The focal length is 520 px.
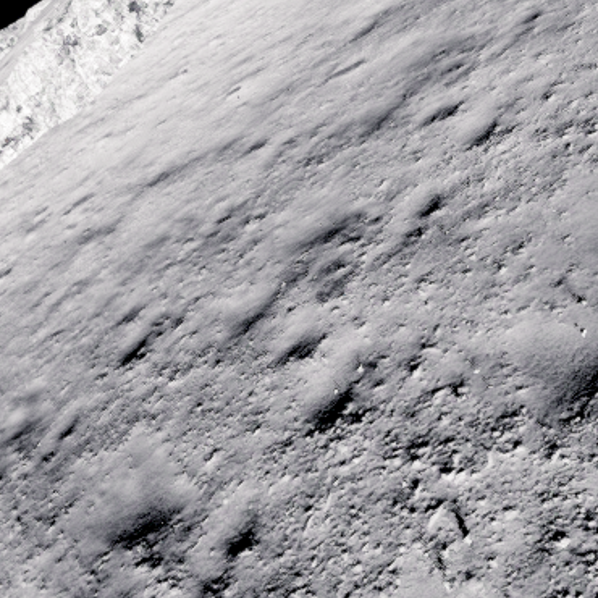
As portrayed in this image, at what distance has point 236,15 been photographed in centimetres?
1630

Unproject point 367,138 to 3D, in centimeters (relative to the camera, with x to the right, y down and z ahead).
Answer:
(111, -253, 809)

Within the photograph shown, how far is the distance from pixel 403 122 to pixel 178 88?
988 cm

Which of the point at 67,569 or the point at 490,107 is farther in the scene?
the point at 490,107

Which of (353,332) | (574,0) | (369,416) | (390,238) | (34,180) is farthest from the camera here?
(34,180)

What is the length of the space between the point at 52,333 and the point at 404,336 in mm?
7830

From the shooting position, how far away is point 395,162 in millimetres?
7172

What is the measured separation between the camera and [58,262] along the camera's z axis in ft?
41.8

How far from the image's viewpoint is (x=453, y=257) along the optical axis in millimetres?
5336

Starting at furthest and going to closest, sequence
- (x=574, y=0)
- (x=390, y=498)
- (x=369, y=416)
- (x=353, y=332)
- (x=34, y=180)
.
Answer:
(x=34, y=180)
(x=574, y=0)
(x=353, y=332)
(x=369, y=416)
(x=390, y=498)

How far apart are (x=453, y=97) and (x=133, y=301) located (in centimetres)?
610

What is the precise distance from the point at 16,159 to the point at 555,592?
22.2 meters

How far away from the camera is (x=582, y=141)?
17.9 ft

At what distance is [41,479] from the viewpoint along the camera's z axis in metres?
7.19

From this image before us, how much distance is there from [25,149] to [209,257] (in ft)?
50.8

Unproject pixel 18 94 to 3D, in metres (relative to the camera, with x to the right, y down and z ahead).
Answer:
(-9.98, -7.37, 19.74)

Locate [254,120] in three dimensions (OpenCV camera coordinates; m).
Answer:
(-0.90, -3.85, 11.30)

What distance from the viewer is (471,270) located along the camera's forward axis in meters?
5.06

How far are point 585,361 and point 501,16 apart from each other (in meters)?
6.88

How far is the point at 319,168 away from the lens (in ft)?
27.4

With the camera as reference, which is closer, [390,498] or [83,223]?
[390,498]

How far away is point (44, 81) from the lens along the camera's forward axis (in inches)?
763

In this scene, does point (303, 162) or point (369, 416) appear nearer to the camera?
point (369, 416)
